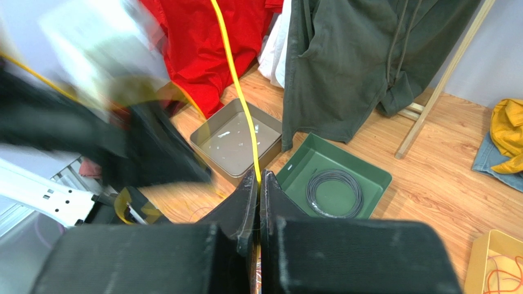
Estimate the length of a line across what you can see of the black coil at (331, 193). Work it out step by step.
Real span: about 11.9 cm
Opposite edges: (306, 193), (362, 193)
Span in the image = 362 - 306 = 56 px
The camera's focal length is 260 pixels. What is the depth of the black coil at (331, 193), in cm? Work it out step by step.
Depth = focal length * real span / span in the image = 260 * 11.9 / 56 = 55.2 cm
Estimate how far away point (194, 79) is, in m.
0.775
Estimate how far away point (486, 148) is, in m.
0.590
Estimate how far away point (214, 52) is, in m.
0.790
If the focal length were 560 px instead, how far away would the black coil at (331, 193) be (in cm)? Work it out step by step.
Depth = focal length * real span / span in the image = 560 * 11.9 / 56 = 119.0 cm
